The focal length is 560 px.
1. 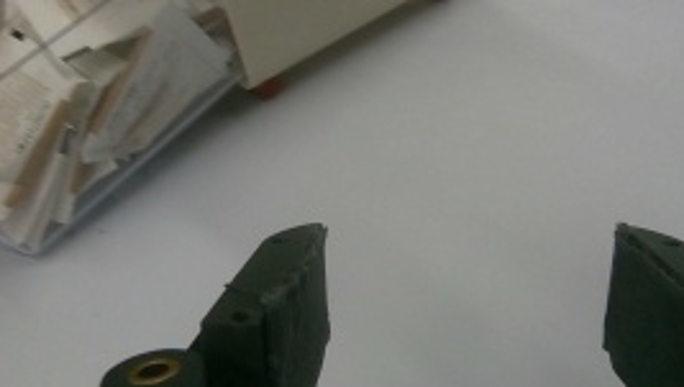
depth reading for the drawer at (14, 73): 8.8 inches.
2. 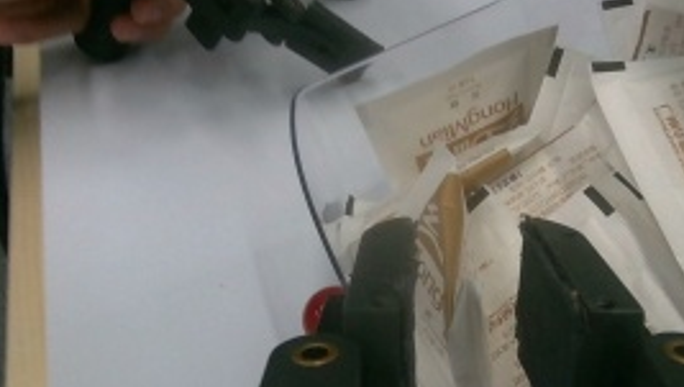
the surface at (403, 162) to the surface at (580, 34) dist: 2.8 inches.
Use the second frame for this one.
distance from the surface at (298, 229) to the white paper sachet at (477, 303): 3.7 inches.
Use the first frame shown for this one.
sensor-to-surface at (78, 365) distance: 7.5 inches.
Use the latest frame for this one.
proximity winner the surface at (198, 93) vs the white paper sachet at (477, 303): The white paper sachet at (477, 303).
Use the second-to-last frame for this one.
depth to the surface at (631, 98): 9.4 inches.
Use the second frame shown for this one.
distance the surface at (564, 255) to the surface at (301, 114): 3.8 inches.
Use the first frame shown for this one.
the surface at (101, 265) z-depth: 8.6 inches.
